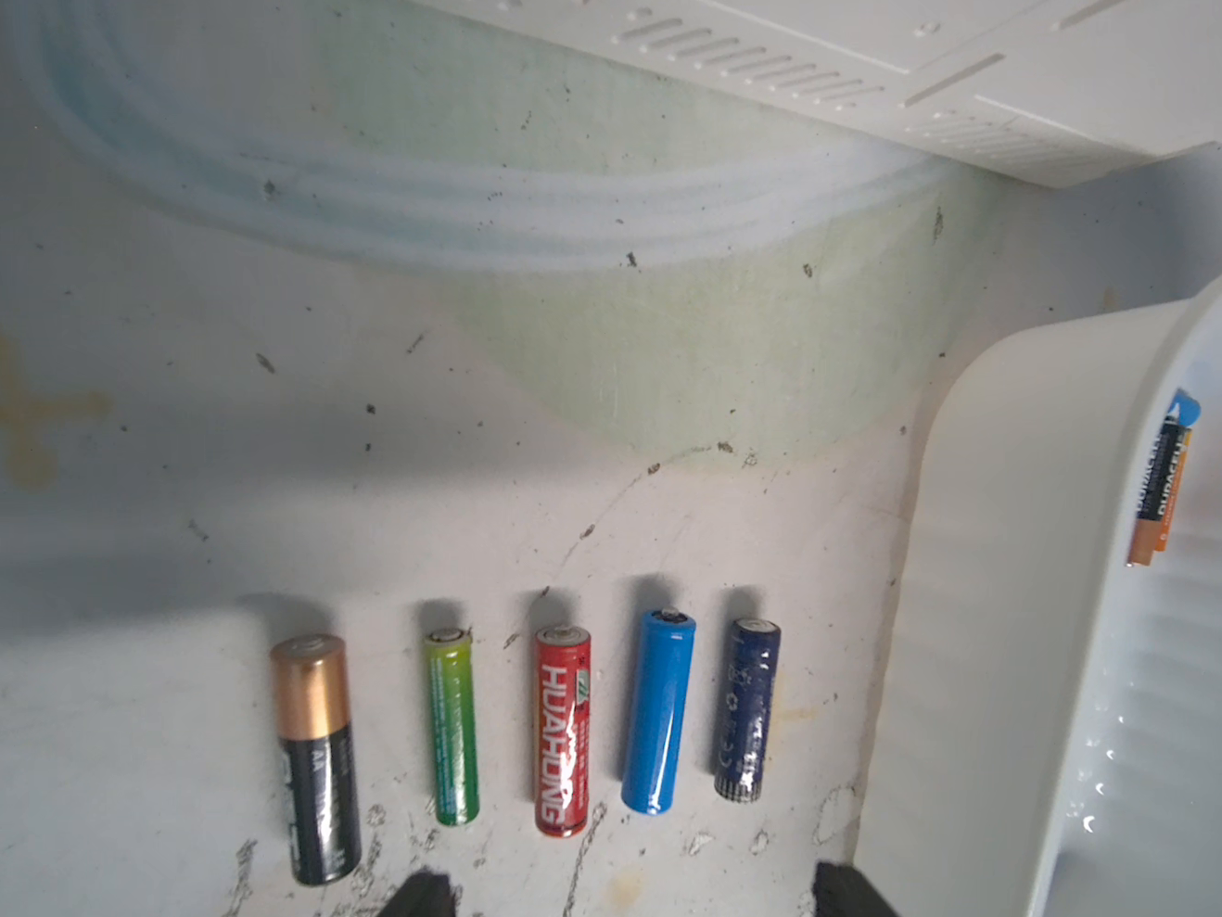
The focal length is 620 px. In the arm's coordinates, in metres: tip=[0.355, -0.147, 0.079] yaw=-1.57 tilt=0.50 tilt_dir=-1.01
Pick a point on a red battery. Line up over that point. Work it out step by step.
Red battery: pixel (561, 645)
Going straight down, the gripper lands at: (529, 695)
Error right in the image ≈ 0.007 m
Error up in the image ≈ 0.012 m
Image right, in the arm's axes = (cos(yaw), sin(yaw)) = (cos(-1.57), sin(-1.57)) = (0.001, -1.000)
Image up, in the arm's axes = (-sin(yaw), cos(yaw)) = (1.000, 0.001)
Move = error right * image right + error up * image up = 0.007 * (0.001, -1.000) + 0.012 * (1.000, 0.001) = (0.012, -0.007) m
Target = tip + move = (0.355, -0.147) + (0.012, -0.007) = (0.367, -0.154) m
Length of the move = sqrt(0.012^2 + (-0.007)^2) = 0.014 m
Lined up before moving (within 0.02 m)? 0.014 < 0.02, so yes
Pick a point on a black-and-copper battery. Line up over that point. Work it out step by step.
Black-and-copper battery: pixel (308, 657)
Going straight down, the gripper lands at: (529, 695)
Error right in the image ≈ -0.045 m
Error up in the image ≈ 0.019 m
Image right, in the arm's axes = (cos(yaw), sin(yaw)) = (cos(-1.57), sin(-1.57)) = (0.001, -1.000)
Image up, in the arm's axes = (-sin(yaw), cos(yaw)) = (1.000, 0.001)
Move = error right * image right + error up * image up = -0.045 * (0.001, -1.000) + 0.019 * (1.000, 0.001) = (0.019, 0.045) m
Target = tip + move = (0.355, -0.147) + (0.019, 0.045) = (0.374, -0.102) m
Length of the move = sqrt(0.019^2 + 0.045^2) = 0.049 m
Lined up before moving (within 0.02 m)? 0.049 >= 0.02, so no
